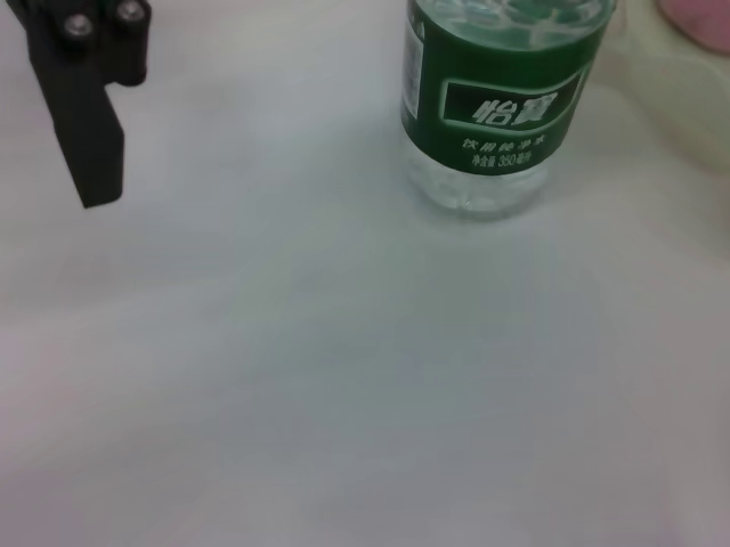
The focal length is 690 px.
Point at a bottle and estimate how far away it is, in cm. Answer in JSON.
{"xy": [495, 68], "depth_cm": 19.3}
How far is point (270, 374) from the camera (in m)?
0.225
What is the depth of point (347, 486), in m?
0.207
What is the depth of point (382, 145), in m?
0.273
